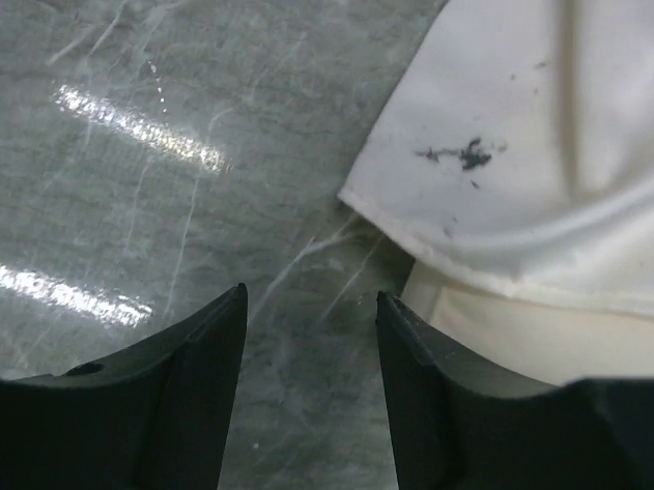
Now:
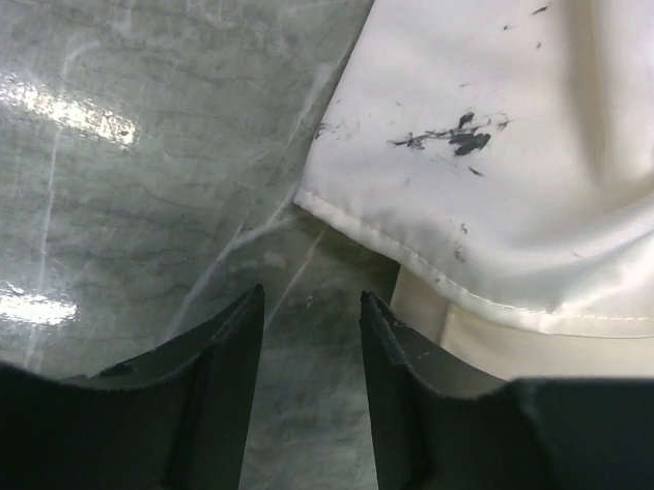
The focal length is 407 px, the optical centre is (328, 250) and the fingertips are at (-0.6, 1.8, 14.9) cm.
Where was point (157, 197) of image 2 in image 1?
[257, 212]
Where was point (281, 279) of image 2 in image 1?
[339, 280]
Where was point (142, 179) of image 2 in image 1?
[249, 199]
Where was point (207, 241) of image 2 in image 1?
[288, 247]
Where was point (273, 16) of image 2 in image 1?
[349, 88]
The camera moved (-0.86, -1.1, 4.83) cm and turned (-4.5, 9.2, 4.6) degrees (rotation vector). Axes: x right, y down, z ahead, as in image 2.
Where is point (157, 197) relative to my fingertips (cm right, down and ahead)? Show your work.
Match in image 1: (257, 212)
Lens distortion: small
Corrected for the turn = (257, 212) rotated by (4.5, -9.2, -4.6) degrees = (182, 186)
Disparity in x = 182 − 157 = 25 px
Pixels from centre = 182 − 328 = -146 px
Depth = (focal length × move right − pixels from centre × move ahead) / disparity = (407 × (-0.86) − (-146) × 4.83) / 25 = (-350.02 − (-705.18)) / 25 = 355.16 / 25 = 14.2 cm
Right of the camera = (x − centre x) × depth / focal length = (157 − 328) × 14.2 / 407 = -6.0 cm
Down from the camera = (y − centre y) × depth / focal length = (197 − 250) × 14.2 / 407 = -1.8 cm
From the fingertips = (right, down, depth) − fingertips = (-6.0, -1.8, 14.2) − (-0.6, 1.8, 14.9) = (-5.4, -3.6, -0.7) cm
Between the fingers? no
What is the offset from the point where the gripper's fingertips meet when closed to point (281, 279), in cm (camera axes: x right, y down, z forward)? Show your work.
Match in image 1: (339, 280)
Lens distortion: small
Corrected for the turn = (339, 280) rotated by (4.5, -9.2, -4.6) degrees = (275, 250)
Disparity in y = 250 − 279 = -29 px
Pixels from centre = 250 − 250 = 0 px
Depth = (focal length × move down − pixels from centre × move ahead) / disparity = (407 × (-1.1) − 0 × 4.83) / (-29) = (-447.7 − 0) / (-29) = -447.7 / (-29) = 15.4 cm
Right of the camera = (x − centre x) × depth / focal length = (281 − 328) × 15.4 / 407 = -1.8 cm
Down from the camera = (y − centre y) × depth / focal length = (279 − 250) × 15.4 / 407 = 1.1 cm
From the fingertips = (right, down, depth) − fingertips = (-1.8, 1.1, 15.4) − (-0.6, 1.8, 14.9) = (-1.2, -0.7, 0.5) cm
Between the fingers? maybe
